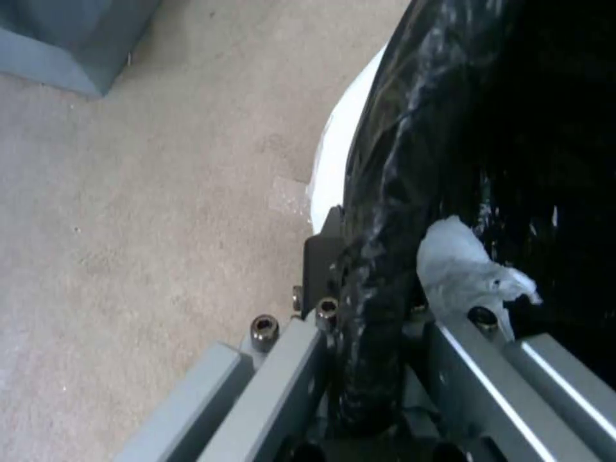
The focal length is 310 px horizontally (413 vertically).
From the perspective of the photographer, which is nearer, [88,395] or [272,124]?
[88,395]

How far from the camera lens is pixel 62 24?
45.6 cm

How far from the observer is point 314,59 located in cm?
56.5

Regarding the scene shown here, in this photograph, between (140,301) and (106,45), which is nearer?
(140,301)

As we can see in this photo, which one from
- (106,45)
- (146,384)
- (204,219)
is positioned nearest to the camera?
(146,384)

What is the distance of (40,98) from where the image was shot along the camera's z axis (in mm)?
622

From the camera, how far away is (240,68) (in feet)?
1.908

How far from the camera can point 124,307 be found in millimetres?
461

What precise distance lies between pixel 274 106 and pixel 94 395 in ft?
1.393

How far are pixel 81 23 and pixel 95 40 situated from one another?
9.2cm

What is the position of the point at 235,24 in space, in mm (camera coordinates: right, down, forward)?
(-145, -314, 621)

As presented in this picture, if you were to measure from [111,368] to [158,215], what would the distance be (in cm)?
18.1

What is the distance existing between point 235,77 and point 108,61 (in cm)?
24.4

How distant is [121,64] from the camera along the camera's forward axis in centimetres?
61.5

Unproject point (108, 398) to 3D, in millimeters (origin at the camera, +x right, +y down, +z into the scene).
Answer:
(-272, 168, 423)

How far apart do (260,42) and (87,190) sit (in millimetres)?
368

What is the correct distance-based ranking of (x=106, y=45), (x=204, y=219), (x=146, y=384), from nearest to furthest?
(x=146, y=384) < (x=204, y=219) < (x=106, y=45)

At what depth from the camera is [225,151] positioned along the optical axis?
0.527 m

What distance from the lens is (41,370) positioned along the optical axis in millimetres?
448

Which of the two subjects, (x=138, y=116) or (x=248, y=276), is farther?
(x=138, y=116)

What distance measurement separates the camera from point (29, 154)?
22.83 inches

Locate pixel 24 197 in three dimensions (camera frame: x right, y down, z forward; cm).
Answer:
(-50.4, -4.9, 55.0)

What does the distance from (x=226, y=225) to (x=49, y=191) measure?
13.35 inches
